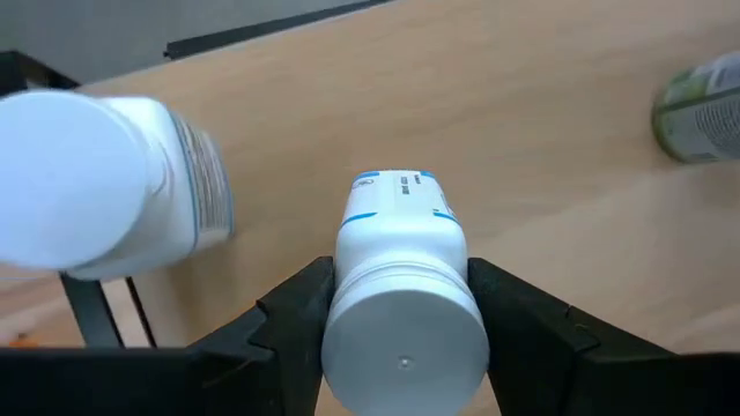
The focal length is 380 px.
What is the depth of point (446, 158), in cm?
17.7
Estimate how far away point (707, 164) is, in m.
0.191
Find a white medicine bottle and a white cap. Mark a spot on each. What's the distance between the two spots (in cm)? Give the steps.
White medicine bottle: at (117, 192), depth ≈ 8.1 cm
White cap: at (73, 154), depth ≈ 7.9 cm
Offset across the image ≈ 1.1 cm
Depth offset = 8.1 - 7.9 = 0.2 cm
Distance = √(offset across the image² + depth offset²) = √(1.1² + 0.2²) = 1.1 cm
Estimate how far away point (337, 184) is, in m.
0.172
